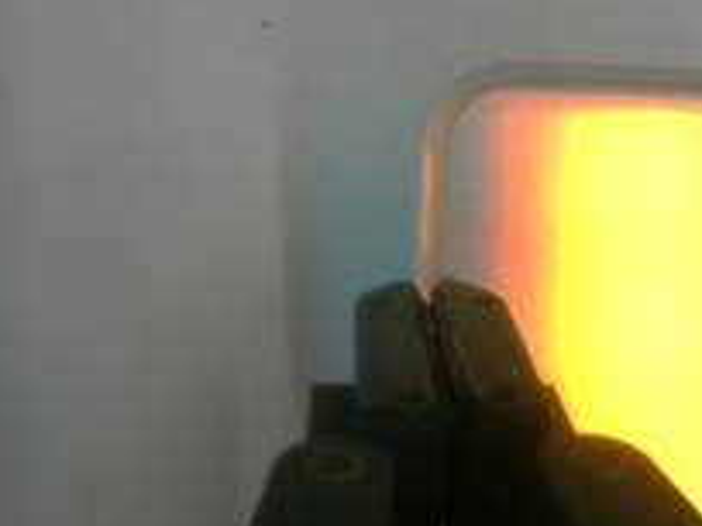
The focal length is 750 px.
What's the camera's distance to the spot at pixel [173, 256] (m)?
Approximately 0.132 meters.

The spot at pixel [511, 204] is how far from the camera (m)?
The camera is 0.096 meters from the spot at pixel [511, 204].

What's farther from the viewpoint: the spot at pixel [683, 359] or the spot at pixel [283, 393]?
The spot at pixel [283, 393].

Depth comparison between the spot at pixel [507, 335] and the spot at pixel [201, 383]: which is farther?
The spot at pixel [201, 383] is more distant.

Please estimate how far the spot at pixel [511, 204] lies from the spot at pixel [173, 256]. Answer in m.
Somewhere around 0.064 meters.

How far away from the viewer does the spot at pixel [194, 455] sit (m)?
Close to 0.130 meters.

